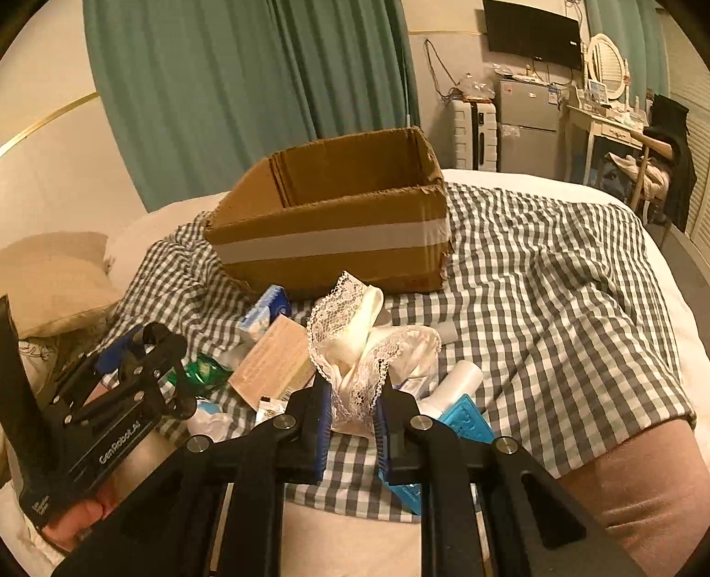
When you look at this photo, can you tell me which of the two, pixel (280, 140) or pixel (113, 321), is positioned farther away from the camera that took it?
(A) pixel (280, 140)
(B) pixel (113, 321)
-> A
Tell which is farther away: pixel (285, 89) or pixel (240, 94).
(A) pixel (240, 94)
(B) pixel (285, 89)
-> B
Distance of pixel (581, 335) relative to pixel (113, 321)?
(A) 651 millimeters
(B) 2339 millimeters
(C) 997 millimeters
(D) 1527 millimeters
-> A
